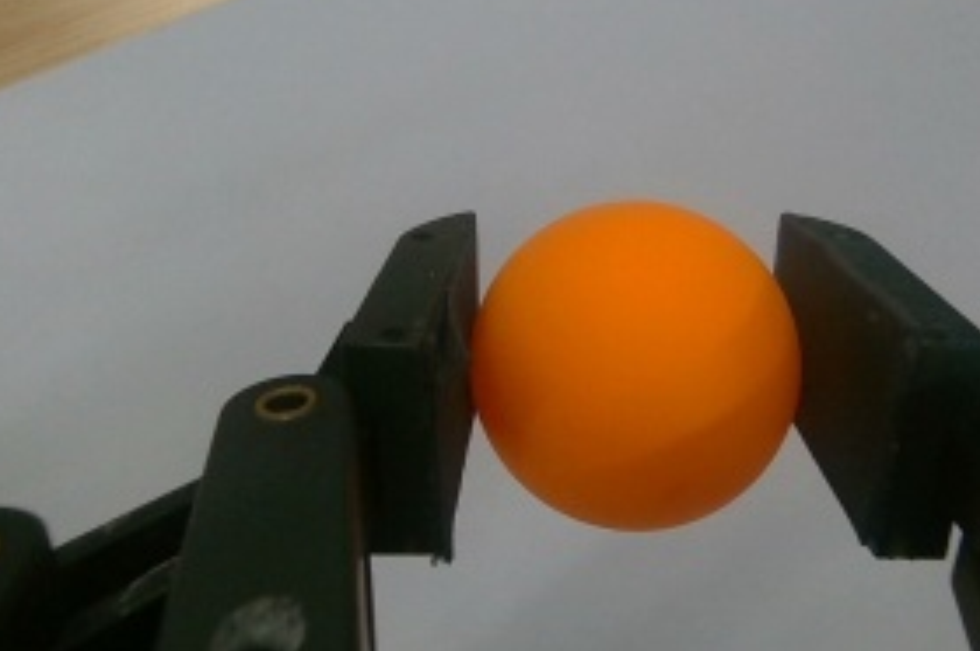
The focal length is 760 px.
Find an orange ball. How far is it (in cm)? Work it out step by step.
Pixel: (635, 330)
Endpoints: (521, 479), (746, 254)
Span in the image = sqrt((746 - 521)^2 + (479 - 254)^2) = 318 px
Actual span: about 3.9 cm
Distance = focal length * actual span / span in the image = 760 * 3.9 / 318 = 9.3 cm
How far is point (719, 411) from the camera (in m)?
0.087
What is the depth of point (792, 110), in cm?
30.0
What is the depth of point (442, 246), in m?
0.100
